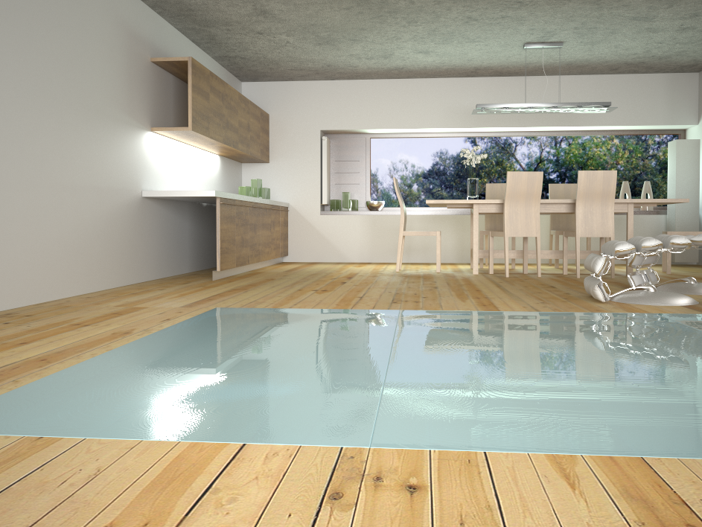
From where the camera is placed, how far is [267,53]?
292 inches

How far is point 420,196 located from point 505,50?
8.16ft

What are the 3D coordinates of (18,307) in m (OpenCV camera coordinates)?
(-2.01, 0.26, 4.00)

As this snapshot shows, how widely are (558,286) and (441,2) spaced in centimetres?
265

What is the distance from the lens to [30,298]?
4120 mm

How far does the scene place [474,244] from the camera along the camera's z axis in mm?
6700

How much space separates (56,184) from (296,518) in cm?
388

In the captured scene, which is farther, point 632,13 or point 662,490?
point 632,13

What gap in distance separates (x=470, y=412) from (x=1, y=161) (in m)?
3.26

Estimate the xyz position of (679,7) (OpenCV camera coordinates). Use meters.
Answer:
(2.94, -2.29, 5.82)

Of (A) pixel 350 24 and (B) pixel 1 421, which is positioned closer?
(B) pixel 1 421

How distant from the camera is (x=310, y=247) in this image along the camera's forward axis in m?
8.95

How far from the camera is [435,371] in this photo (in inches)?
89.0

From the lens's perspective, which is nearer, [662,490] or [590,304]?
[662,490]

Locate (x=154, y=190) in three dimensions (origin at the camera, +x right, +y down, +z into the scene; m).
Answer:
(-1.71, -0.63, 5.74)

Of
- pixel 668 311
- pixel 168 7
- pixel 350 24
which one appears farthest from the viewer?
pixel 350 24

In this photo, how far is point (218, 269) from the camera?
5917 millimetres

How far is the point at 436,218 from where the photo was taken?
8750mm

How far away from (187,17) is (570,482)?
5890 millimetres

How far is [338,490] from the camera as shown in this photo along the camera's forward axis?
125 cm

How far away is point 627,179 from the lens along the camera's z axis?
8.89m

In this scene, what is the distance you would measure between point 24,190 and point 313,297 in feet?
6.36

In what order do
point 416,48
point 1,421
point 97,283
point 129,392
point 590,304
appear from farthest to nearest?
1. point 416,48
2. point 97,283
3. point 590,304
4. point 129,392
5. point 1,421
